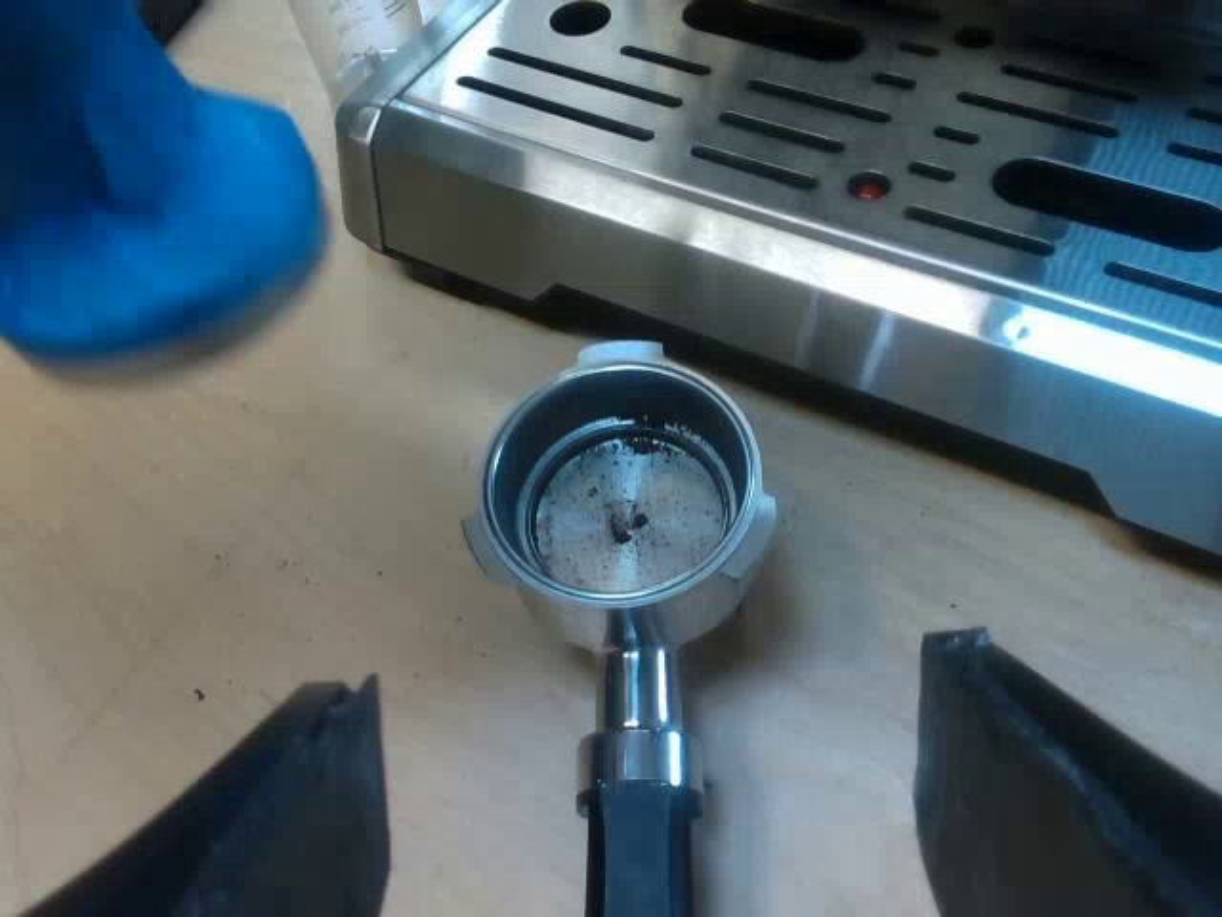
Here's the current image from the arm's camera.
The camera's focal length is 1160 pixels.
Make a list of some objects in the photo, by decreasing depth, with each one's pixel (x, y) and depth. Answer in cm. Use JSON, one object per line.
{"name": "silver espresso machine", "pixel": [1001, 220], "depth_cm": 28.4}
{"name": "metal portafilter", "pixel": [625, 501], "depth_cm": 26.1}

